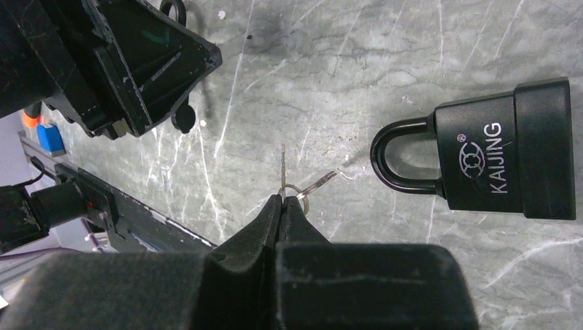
[INFO] the padlock at pixel x=502, y=134 L-R distance from jaws (millimetres): right 91
[INFO] gripper approach offset of the padlock at pixel x=502, y=134 (millimetres): 7
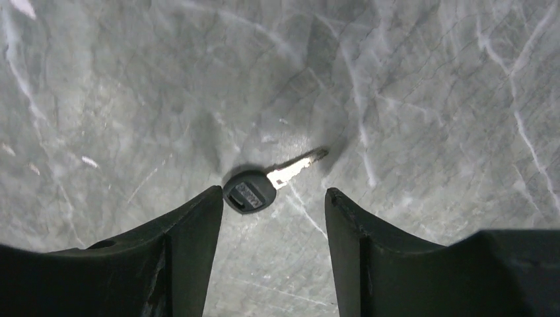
[INFO] the key at pixel x=251, y=187 L-R distance from jaws (millimetres): left 13
[INFO] gripper approach offset of the key at pixel x=251, y=187 (millimetres): 7
